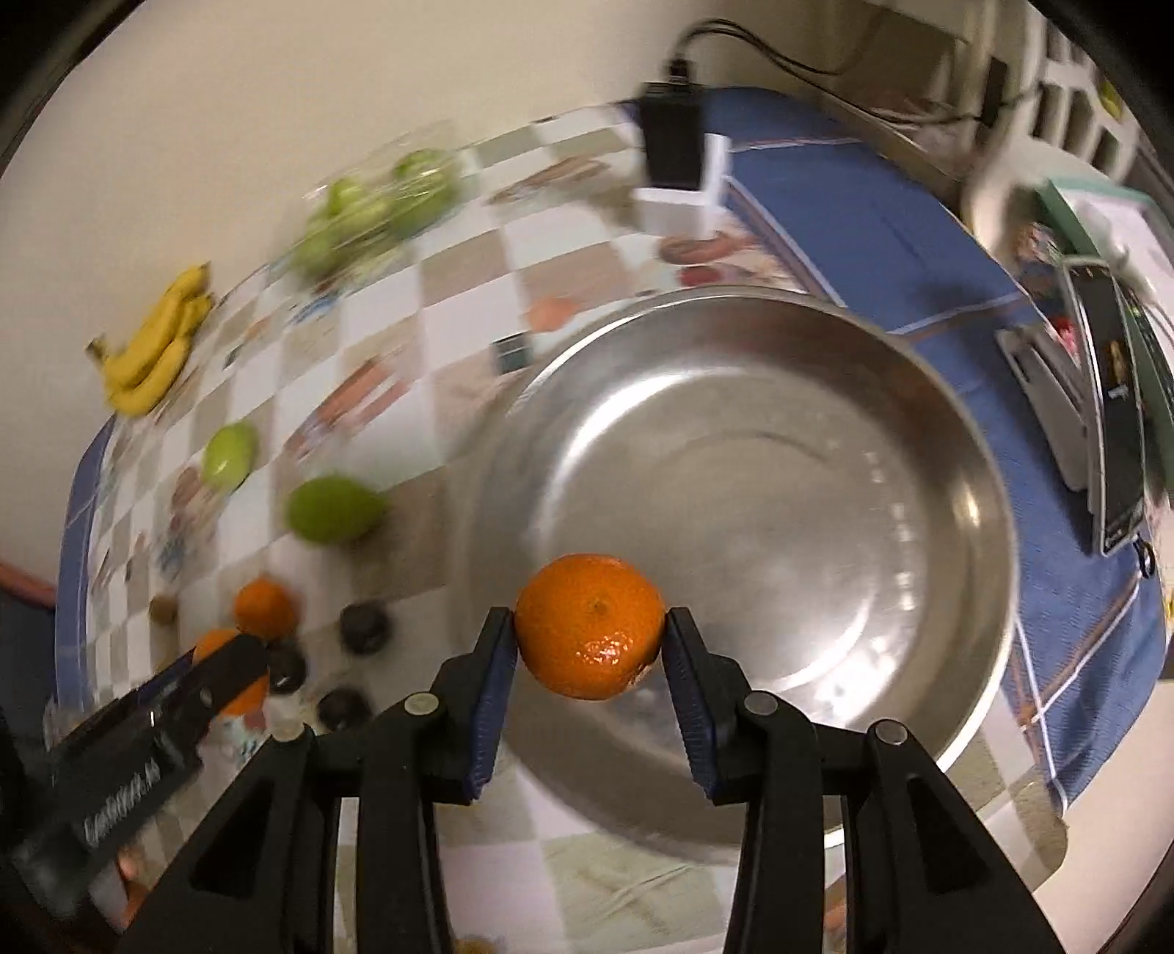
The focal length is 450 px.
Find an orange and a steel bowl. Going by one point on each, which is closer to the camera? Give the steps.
Orange: pixel (588, 621), depth: about 10.3 cm
Steel bowl: pixel (784, 468), depth: about 18.6 cm
Depths: 10.3 < 18.6
Answer: orange
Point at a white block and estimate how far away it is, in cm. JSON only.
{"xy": [687, 213], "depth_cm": 22.7}
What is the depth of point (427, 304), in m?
0.267
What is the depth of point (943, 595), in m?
0.146
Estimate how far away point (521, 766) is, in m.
0.137
